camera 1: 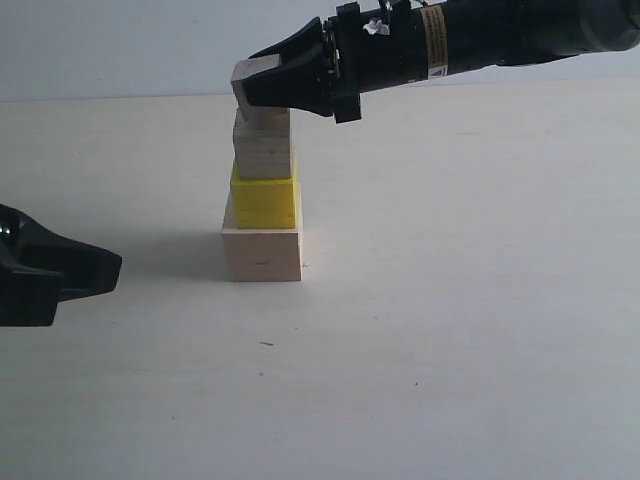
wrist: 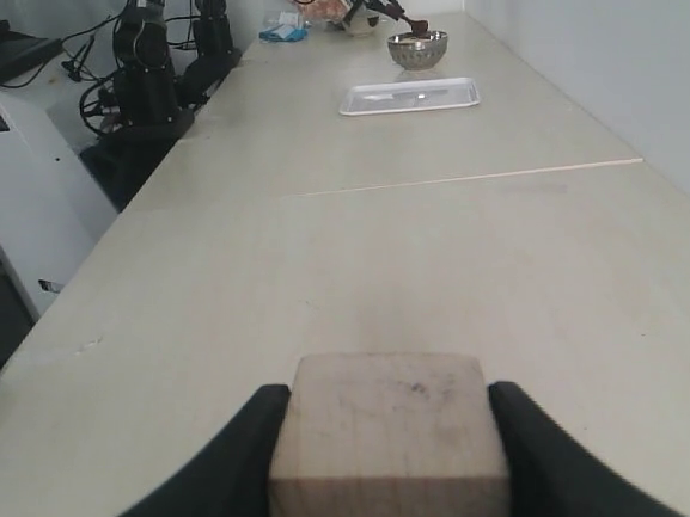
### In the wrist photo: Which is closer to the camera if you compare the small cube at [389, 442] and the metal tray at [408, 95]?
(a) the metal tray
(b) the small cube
(b) the small cube

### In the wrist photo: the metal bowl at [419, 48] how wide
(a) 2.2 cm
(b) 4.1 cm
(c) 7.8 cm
(c) 7.8 cm

